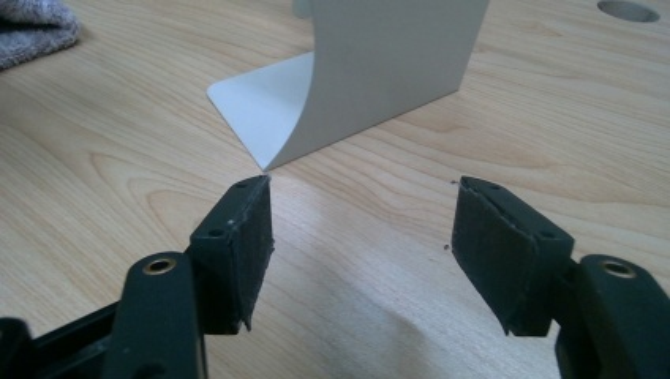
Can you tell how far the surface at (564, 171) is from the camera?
About 17.4 centimeters
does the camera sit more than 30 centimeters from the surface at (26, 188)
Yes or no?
No
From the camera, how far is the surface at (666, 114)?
About 20.8 centimeters
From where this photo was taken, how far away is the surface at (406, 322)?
About 12.3 centimeters
